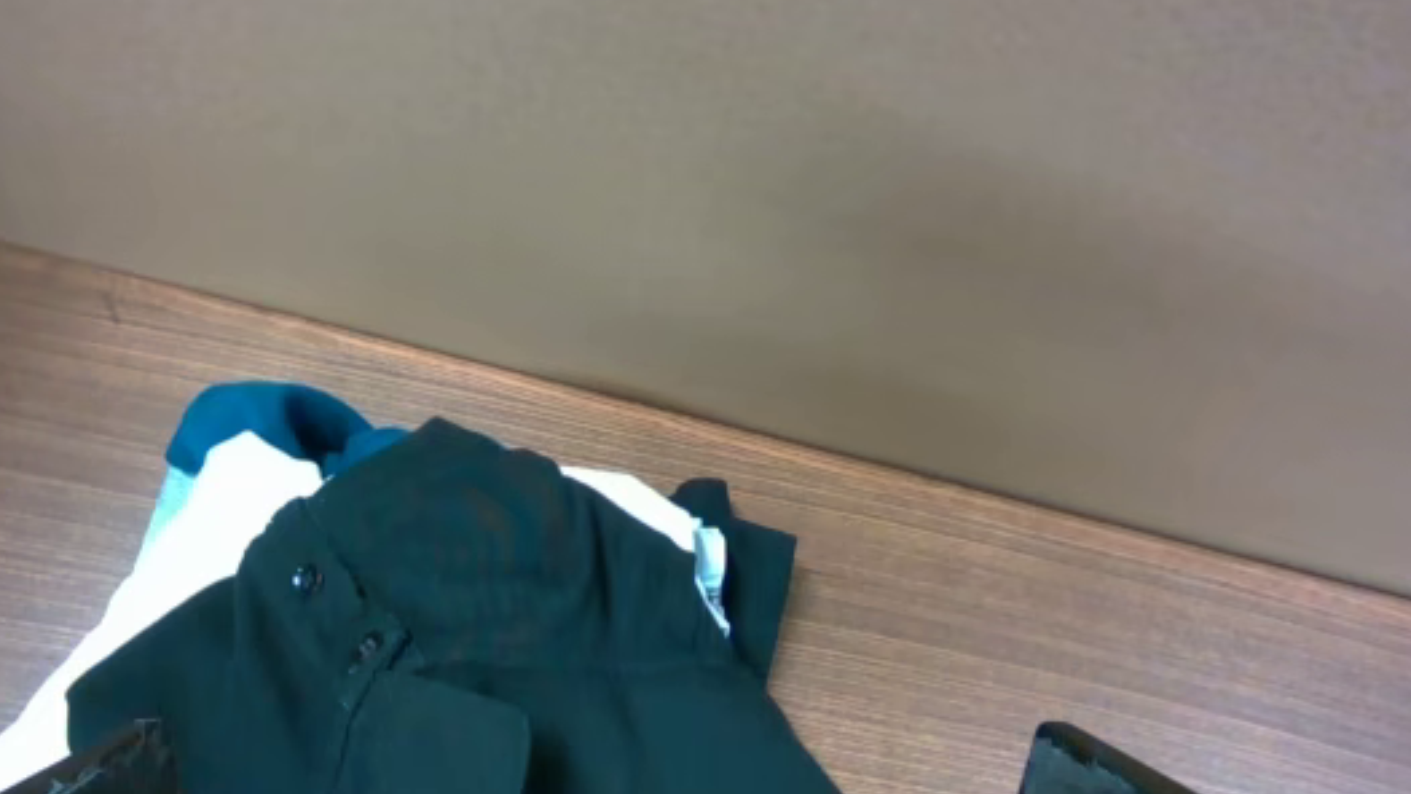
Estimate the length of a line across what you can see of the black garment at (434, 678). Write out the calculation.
Real size ≈ 22.1 cm
Edges: (84, 677), (763, 680)
Size in the image = √((763 - 84)² + (680 - 677)²) = 679 px
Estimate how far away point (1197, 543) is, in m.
0.503
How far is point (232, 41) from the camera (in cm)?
31.5
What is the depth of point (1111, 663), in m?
0.467
